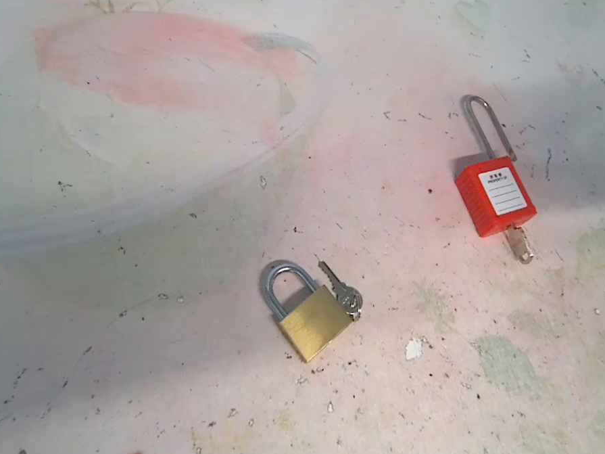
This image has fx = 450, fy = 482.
the brass padlock at pixel 318,321 longest dimension: 54 millimeters
width of the brass padlock at pixel 318,321 in scene: 32 millimeters
Distance (the white label at pixel 499,180, the brass padlock at pixel 318,321): 158 millimeters
more remote of the brass padlock at pixel 318,321 and the white label at pixel 499,180: the white label
